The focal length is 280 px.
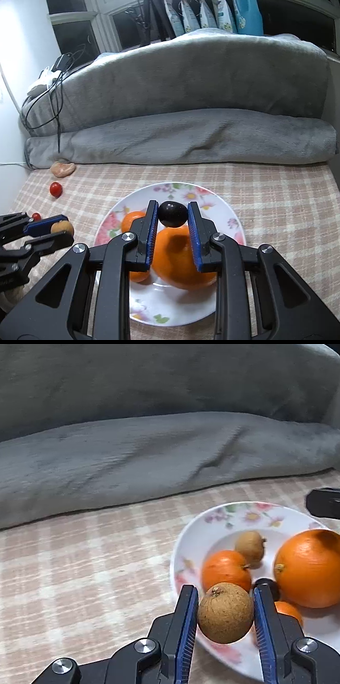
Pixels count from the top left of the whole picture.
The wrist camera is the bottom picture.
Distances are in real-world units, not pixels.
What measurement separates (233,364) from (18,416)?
0.814ft

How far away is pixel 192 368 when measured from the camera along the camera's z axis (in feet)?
0.918

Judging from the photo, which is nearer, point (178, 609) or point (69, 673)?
point (69, 673)

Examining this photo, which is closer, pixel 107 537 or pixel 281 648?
pixel 281 648

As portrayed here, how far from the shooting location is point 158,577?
22.9 cm

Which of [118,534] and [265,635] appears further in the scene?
[118,534]

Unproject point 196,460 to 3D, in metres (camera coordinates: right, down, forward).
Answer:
(0.030, -0.061, 0.310)

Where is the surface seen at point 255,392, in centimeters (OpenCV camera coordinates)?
(10.7, -16.3, 33.1)

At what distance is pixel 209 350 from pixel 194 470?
0.463ft

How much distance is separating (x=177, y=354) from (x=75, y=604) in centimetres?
25.9

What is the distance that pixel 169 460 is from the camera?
0.988ft

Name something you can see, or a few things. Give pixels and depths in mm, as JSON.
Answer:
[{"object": "checked cloth", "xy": [74, 574], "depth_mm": 221}, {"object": "round brown fruit", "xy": [226, 613], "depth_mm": 104}, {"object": "flowered plate", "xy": [186, 538], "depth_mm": 220}, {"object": "small brown fruit", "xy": [250, 546], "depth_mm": 224}]

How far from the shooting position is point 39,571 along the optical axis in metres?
0.218

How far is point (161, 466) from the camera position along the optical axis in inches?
11.72

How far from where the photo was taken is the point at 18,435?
0.252 meters

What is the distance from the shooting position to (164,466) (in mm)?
299

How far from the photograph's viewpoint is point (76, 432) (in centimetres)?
26.1

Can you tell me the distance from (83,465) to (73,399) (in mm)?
70
